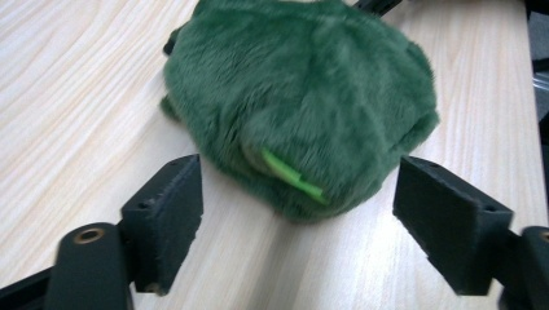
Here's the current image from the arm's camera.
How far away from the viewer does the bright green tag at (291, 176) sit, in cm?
12.5 cm
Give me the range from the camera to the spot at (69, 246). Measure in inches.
2.4 in
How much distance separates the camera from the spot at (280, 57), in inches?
5.3 in
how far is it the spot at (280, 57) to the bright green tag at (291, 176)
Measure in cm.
5.7 cm
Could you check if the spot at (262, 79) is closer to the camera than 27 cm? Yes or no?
yes
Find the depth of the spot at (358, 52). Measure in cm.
13.8 cm
